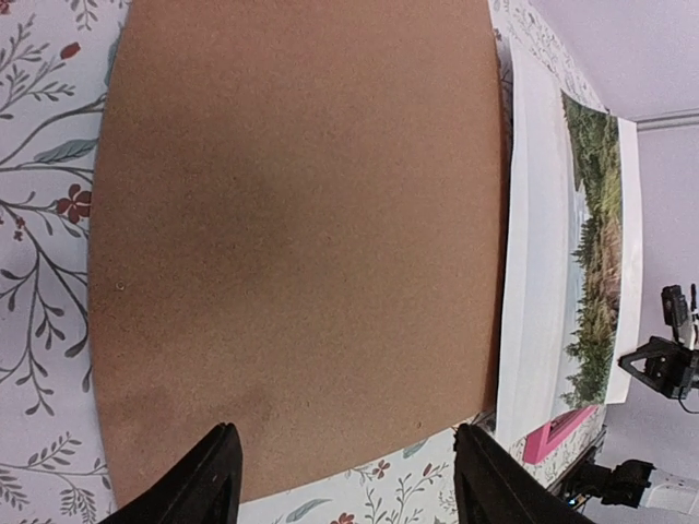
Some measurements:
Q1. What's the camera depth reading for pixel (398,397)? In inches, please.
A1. 8.8

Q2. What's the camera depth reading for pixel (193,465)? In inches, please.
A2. 2.7

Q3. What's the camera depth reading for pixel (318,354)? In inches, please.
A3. 7.4

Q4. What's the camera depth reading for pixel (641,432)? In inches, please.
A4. 23.9

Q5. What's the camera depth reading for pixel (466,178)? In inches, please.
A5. 10.4

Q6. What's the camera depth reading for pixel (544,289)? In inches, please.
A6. 13.0

